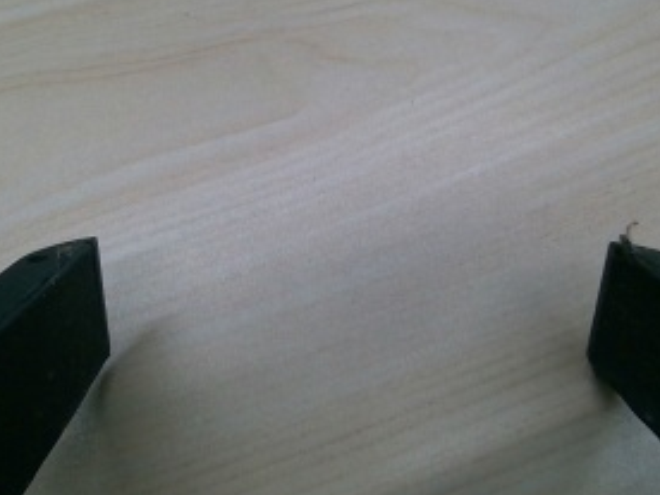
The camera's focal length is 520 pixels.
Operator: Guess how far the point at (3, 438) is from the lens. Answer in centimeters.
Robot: Its depth is about 6 cm.
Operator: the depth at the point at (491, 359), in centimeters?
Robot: The point at (491, 359) sits about 10 cm away.
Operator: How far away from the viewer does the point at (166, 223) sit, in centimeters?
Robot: 11 cm.
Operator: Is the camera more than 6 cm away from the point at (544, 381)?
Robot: Yep
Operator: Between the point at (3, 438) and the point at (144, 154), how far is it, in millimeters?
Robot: It comes to 76 mm.
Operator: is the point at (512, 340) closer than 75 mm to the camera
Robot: Nope
